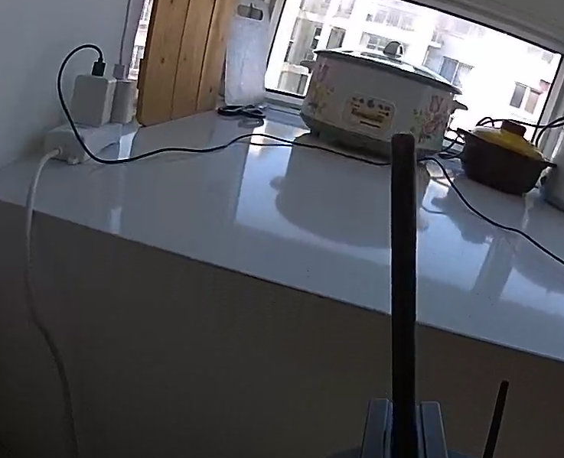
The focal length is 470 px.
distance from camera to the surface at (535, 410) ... 0.288 meters
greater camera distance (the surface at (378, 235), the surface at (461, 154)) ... The surface at (461, 154)
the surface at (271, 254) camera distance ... 0.343 meters
